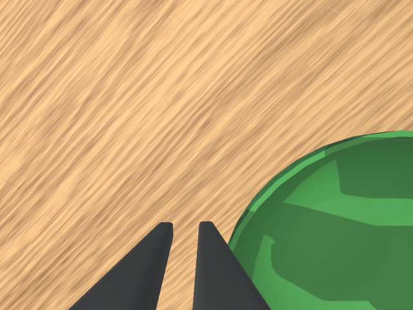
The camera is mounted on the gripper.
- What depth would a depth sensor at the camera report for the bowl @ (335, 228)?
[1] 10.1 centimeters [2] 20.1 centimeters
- 2
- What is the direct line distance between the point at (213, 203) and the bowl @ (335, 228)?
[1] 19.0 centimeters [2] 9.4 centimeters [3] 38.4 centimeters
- 2
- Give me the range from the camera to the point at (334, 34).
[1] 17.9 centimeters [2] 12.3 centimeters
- 1
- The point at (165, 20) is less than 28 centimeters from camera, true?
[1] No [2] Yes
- 2
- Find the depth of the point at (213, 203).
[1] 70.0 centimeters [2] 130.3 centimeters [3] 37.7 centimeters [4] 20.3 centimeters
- 4
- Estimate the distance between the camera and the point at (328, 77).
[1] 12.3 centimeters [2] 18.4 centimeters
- 2
